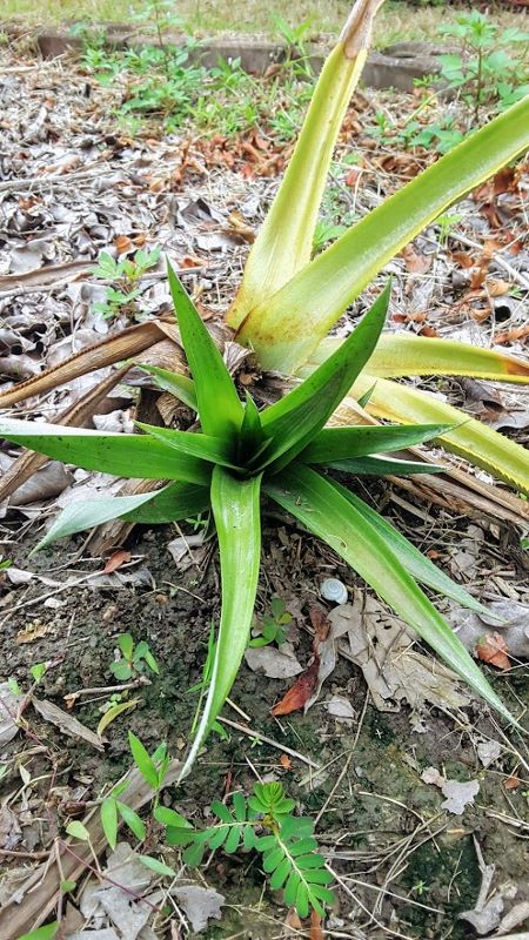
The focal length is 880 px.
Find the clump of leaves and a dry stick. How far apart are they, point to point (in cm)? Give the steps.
Clump of leaves: pixel (262, 837), depth: about 44.5 cm
Dry stick: pixel (346, 763), depth: about 48.8 cm
Gap in the image plane: about 5.2 cm
Depth gap = 48.8 - 44.5 = 4.3 cm
Straight-line distance = sqrt(gap in the image plane^2 + depth gap^2) = sqrt(5.2^2 + 4.3^2) = 6.7 cm
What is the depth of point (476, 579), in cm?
57.3
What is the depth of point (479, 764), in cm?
49.3
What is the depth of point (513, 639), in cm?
54.5
